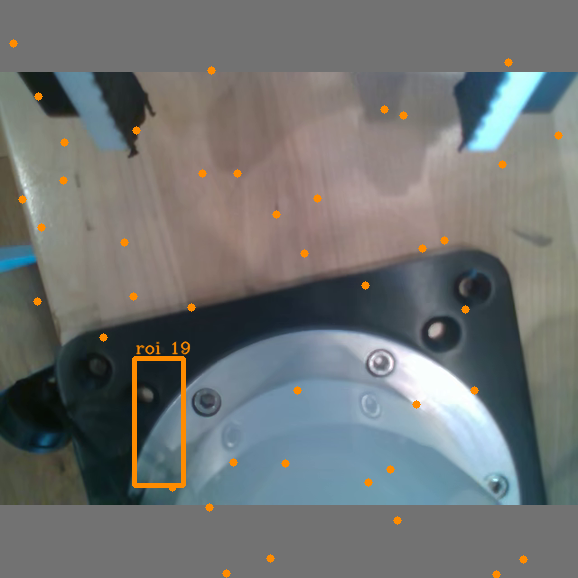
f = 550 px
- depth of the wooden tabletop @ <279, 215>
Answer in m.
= 0.173
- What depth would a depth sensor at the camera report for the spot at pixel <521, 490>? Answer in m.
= 0.179
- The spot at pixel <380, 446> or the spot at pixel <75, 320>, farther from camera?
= spot at pixel <75, 320>
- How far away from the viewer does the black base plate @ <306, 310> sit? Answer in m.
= 0.162
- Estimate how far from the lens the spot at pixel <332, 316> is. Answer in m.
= 0.163
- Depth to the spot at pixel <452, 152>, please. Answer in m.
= 0.173
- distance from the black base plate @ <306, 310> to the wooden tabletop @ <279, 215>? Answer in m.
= 0.032
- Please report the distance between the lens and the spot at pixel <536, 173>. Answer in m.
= 0.175
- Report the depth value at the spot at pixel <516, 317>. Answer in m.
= 0.174
